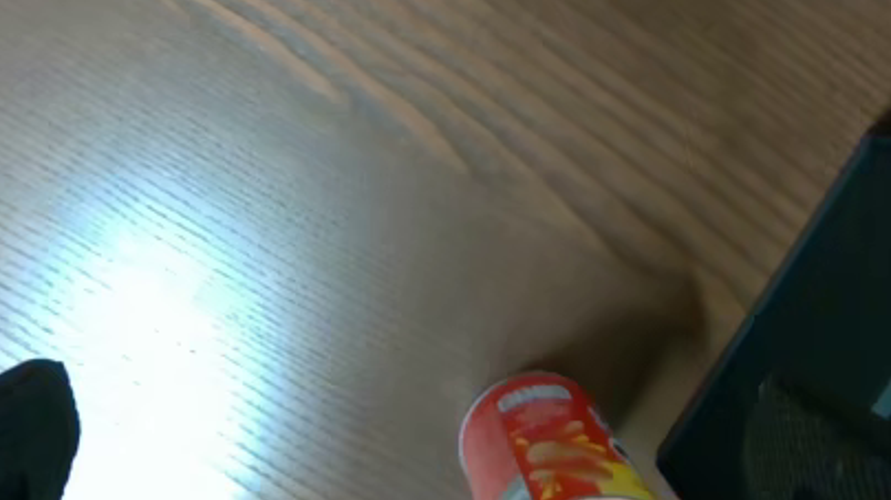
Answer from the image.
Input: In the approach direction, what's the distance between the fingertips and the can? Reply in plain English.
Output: Moving straight along its axis, the tool tip reaches the level of the can after 9.2 centimeters.
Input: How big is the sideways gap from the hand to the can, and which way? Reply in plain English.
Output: The left-right offset of the can with respect to the end effector is 5.2 centimeters right.
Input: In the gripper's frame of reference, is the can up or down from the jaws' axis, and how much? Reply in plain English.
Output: Aligning the fingers with the can, as seen in the wrist camera, takes a vertical move of 13.5 centimeters down.
